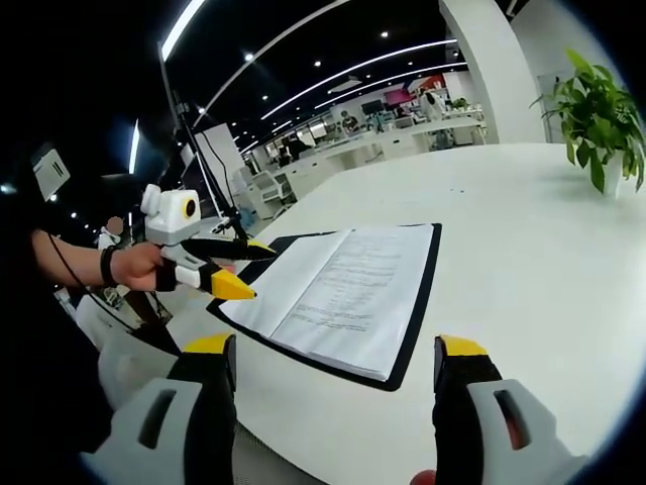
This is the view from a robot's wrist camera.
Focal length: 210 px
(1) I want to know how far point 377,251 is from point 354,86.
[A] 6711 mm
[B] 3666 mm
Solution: A
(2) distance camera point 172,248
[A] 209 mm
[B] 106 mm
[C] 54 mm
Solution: A
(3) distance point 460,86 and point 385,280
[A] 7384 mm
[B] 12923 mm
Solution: A
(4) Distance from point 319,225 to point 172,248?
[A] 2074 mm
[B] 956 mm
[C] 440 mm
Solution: C
